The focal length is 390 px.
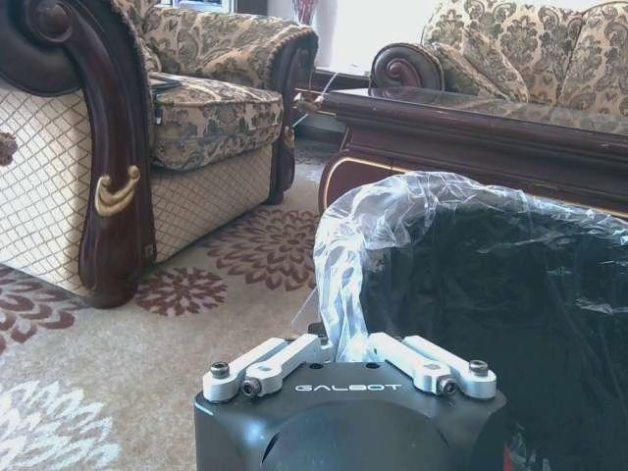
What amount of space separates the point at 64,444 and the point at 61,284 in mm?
330

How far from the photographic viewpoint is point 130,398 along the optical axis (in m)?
0.645

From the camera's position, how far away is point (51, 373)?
0.670m

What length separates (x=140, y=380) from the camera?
2.243 feet

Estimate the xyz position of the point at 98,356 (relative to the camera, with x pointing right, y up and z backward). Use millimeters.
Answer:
(-406, -216, -718)

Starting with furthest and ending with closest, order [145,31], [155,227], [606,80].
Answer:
[606,80]
[145,31]
[155,227]

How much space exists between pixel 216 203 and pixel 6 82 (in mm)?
602

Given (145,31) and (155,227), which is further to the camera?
(145,31)

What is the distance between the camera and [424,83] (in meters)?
1.610

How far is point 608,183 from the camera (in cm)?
51.9

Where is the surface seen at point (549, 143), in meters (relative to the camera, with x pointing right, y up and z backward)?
(0.310, 0.130, -0.508)

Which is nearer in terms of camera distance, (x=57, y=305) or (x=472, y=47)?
(x=57, y=305)

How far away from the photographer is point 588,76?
1.887m

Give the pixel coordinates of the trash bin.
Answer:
(491, 314)

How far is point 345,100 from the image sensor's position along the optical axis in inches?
22.84

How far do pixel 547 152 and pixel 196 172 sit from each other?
780 mm

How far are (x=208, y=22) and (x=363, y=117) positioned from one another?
1.059m

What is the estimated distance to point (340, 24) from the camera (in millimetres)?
2499
